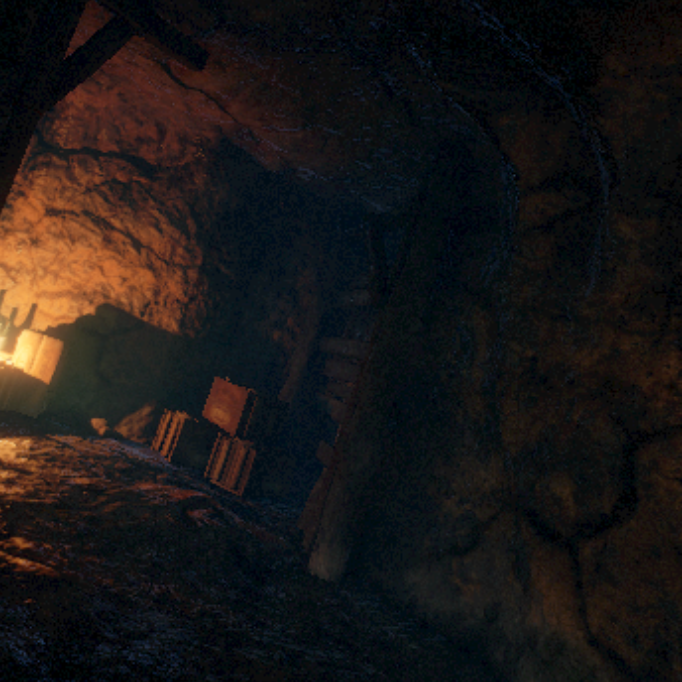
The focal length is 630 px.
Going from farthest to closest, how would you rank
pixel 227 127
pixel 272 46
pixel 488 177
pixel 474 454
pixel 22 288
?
1. pixel 22 288
2. pixel 227 127
3. pixel 488 177
4. pixel 474 454
5. pixel 272 46

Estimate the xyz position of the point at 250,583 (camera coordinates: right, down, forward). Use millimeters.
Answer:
(-794, 2042, 5650)

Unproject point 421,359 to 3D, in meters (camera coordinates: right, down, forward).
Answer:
(0.88, 0.18, 7.36)

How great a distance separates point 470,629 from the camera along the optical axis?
18.8 feet

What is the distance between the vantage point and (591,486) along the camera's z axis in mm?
4433

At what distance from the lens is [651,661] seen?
4.15 m

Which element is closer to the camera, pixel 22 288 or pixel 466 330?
pixel 466 330

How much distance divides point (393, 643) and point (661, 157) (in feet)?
13.5

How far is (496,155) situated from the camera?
645 centimetres

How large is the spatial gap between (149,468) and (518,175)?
205 inches

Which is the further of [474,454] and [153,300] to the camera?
[153,300]

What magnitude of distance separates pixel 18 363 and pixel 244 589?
483cm

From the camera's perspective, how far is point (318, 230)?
10209 millimetres

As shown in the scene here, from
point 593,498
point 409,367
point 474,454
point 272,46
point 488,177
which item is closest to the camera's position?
point 593,498

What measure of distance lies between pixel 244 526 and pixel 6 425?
3399 mm

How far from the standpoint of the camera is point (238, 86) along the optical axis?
654cm

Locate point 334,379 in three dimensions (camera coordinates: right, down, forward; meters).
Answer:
(-0.12, 0.49, 8.83)

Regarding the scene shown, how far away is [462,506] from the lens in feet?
20.2

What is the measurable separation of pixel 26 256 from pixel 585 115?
7769 millimetres

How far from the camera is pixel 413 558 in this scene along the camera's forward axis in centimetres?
645

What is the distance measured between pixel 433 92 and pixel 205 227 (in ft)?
15.6

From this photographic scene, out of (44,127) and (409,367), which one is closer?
(409,367)

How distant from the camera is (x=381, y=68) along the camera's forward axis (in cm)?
559
